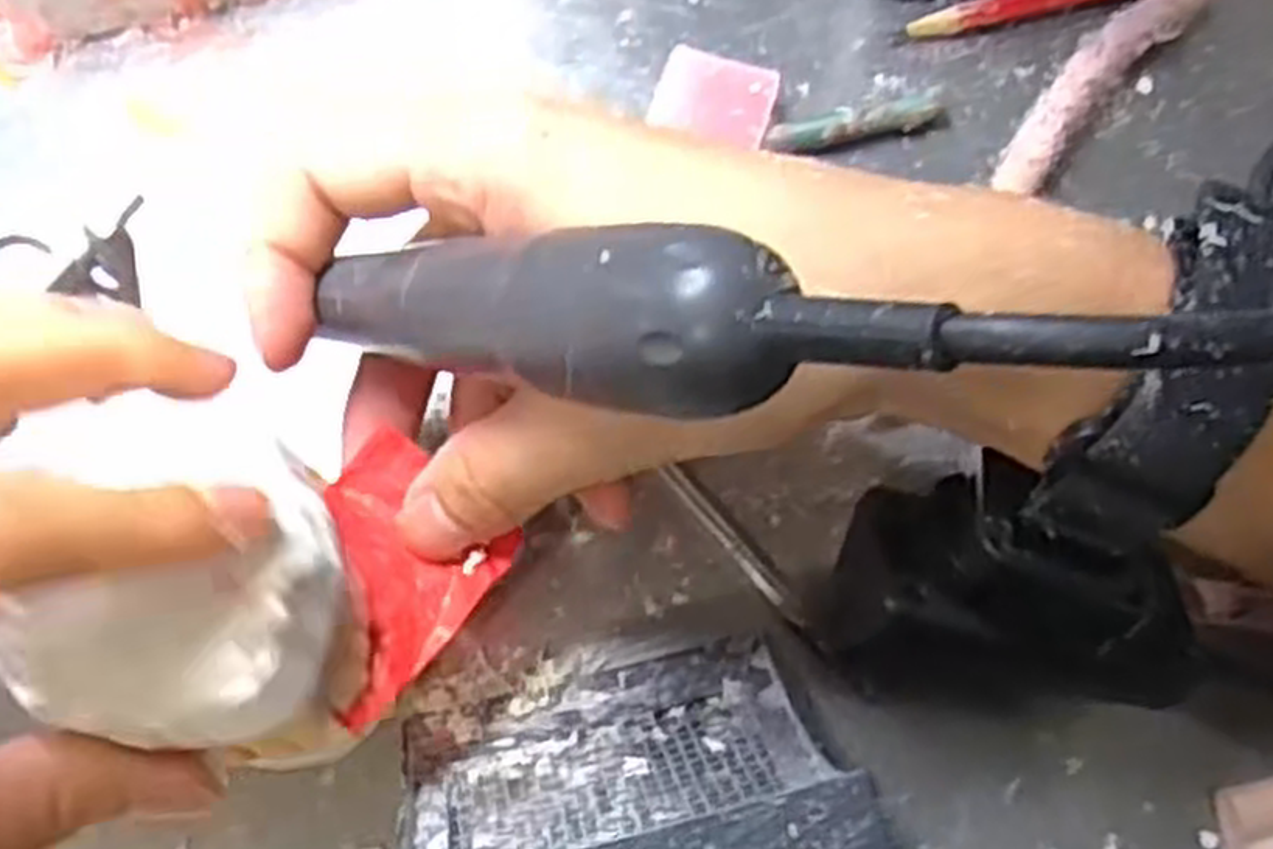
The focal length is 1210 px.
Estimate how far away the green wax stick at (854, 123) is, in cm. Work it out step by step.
Edge pixels: (764, 146), (945, 108)
Real span ≈ 4.9 cm
Span in the image = √((945 - 764)² + (146 - 108)²) = 185 px
Depth = focal length × real span / span in the image = 1210 × 4.9 / 185 = 32.0 cm
